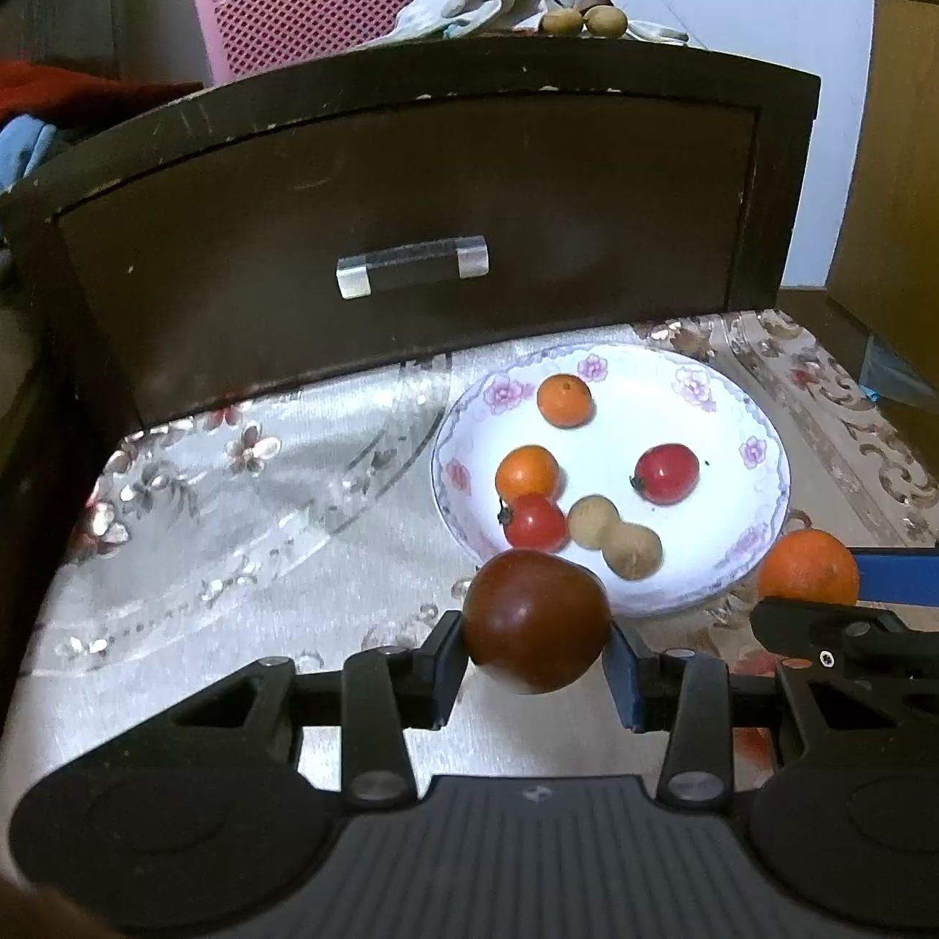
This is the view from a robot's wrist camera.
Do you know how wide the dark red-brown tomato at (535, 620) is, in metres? It measures about 0.038 metres.
